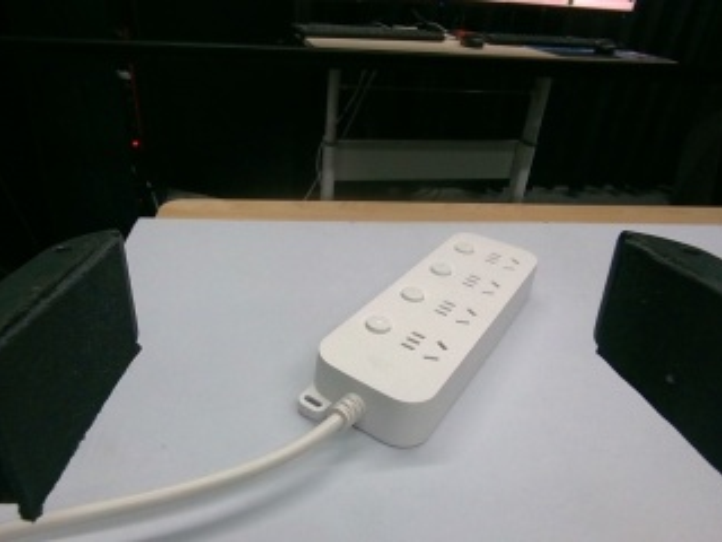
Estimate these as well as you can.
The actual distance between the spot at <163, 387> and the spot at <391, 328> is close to 13.4cm.
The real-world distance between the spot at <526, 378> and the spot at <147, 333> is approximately 24.1cm.
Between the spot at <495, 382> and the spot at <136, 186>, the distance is 140.7cm.
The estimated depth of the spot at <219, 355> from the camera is 29.6cm.
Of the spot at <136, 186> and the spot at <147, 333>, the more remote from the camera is the spot at <136, 186>.
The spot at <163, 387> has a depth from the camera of 26.9cm.
